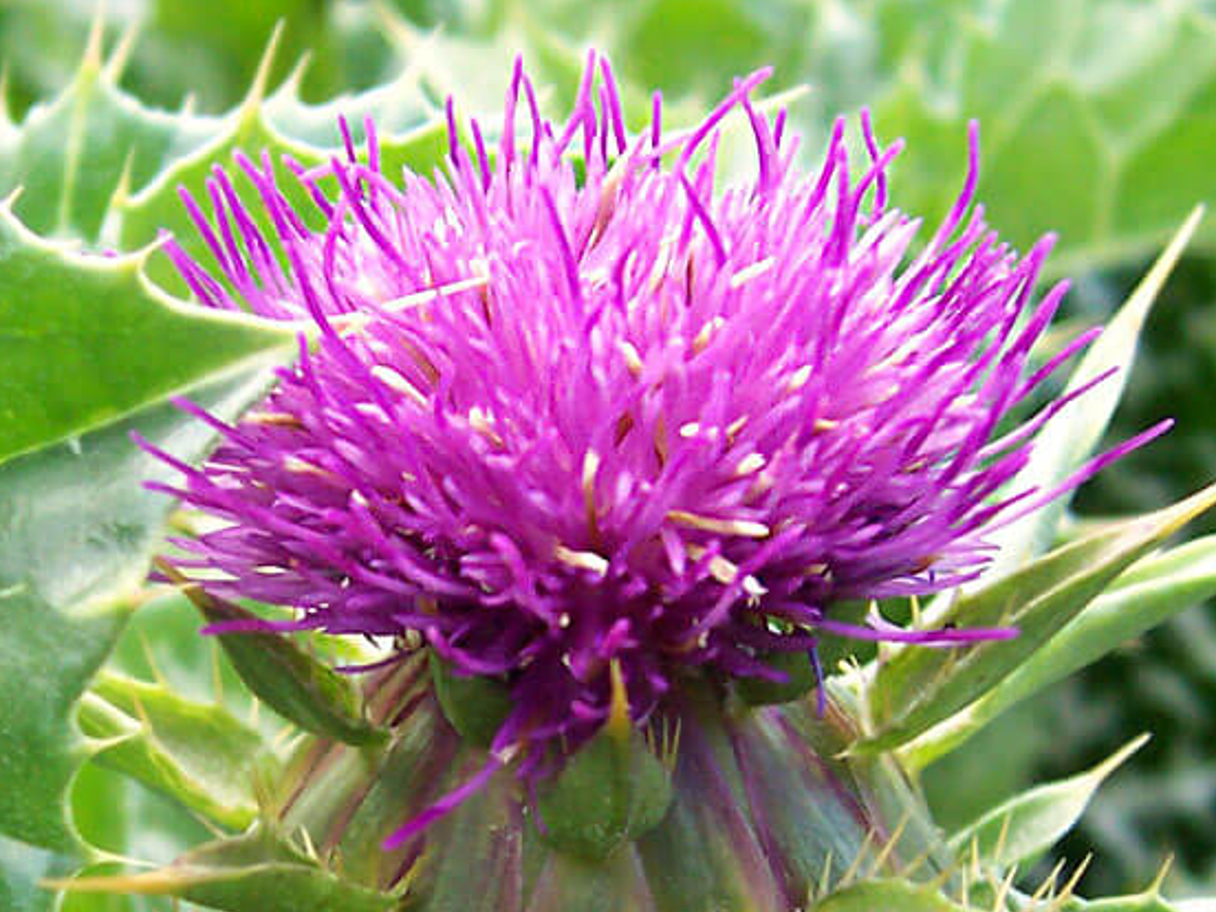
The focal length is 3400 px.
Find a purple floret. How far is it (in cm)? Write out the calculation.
Pixel: (611, 404)
Edges: (175, 463), (1067, 397)
Size in the image = √((1067 - 175)² + (463 - 397)²) = 894 px
Real size ≈ 4.4 cm
Distance = focal length · real size / size in the image = 3400 · 4.4 / 894 = 16.7 cm
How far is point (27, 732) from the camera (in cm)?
15.4
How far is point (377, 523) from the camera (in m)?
0.166
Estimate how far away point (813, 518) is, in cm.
16.8
